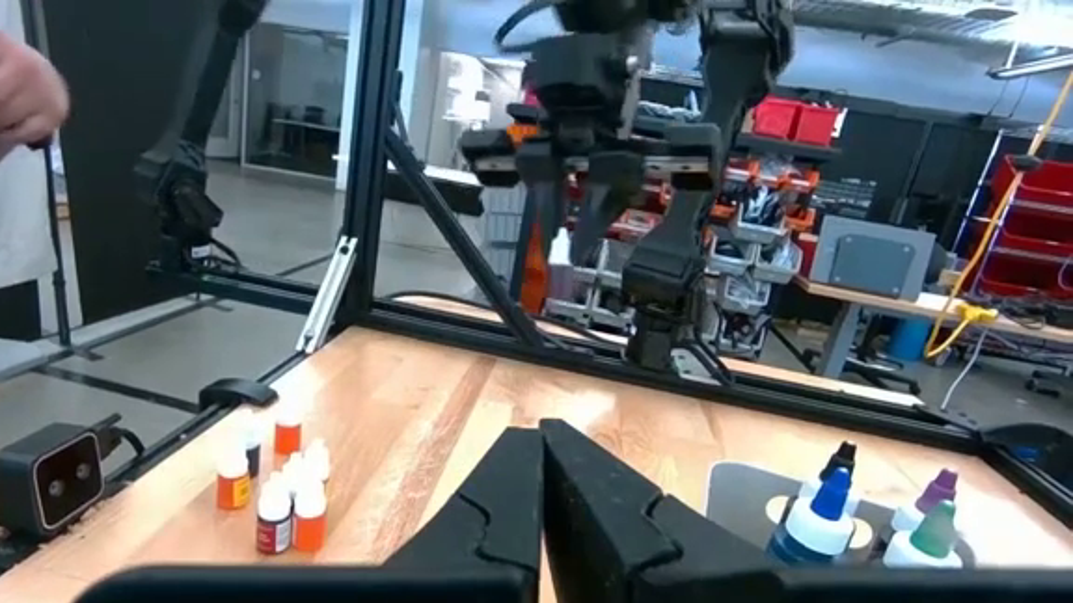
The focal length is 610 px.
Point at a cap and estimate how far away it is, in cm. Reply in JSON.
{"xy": [934, 538], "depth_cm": 27.4}
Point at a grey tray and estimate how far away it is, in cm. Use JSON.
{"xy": [744, 486], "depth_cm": 36.5}
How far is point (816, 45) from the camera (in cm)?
412.0
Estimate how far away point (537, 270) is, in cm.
250.3
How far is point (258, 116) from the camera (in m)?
4.777
